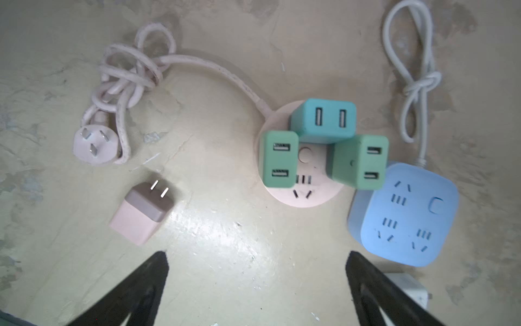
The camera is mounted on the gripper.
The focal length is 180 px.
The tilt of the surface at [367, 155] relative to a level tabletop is 6 degrees.
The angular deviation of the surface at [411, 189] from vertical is 89 degrees.
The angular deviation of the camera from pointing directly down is 8 degrees.
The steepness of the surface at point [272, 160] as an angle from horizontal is 2 degrees.
